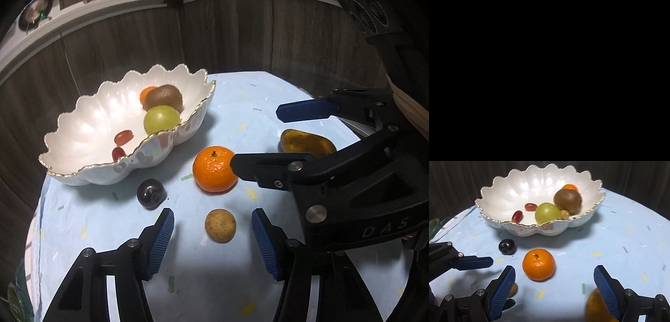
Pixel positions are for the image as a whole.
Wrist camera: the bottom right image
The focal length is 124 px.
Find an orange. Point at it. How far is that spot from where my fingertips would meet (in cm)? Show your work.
Where the fingertips would meet: at (555, 267), depth ≈ 12.9 cm
Orange: at (538, 263), depth ≈ 15.7 cm
Forward = object depth - fingertip depth = 15.7 - 12.9 = 2.8 cm
Right of the fingertips ≈ -2.2 cm
Down from the fingertips ≈ 0.3 cm
Total distance = √(forward² + right² + down²) = √(2.8² + (-2.2)² + 0.3²) = 3.6 cm
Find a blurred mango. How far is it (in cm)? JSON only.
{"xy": [597, 316], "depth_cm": 10.5}
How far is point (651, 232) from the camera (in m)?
0.23
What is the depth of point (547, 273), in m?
0.16
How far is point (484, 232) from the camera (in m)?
0.25
